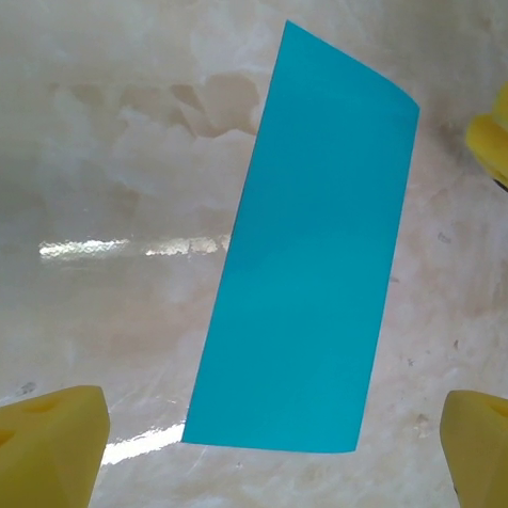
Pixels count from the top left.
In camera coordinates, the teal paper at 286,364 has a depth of 0.196 metres.
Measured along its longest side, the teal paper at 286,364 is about 0.195 metres.
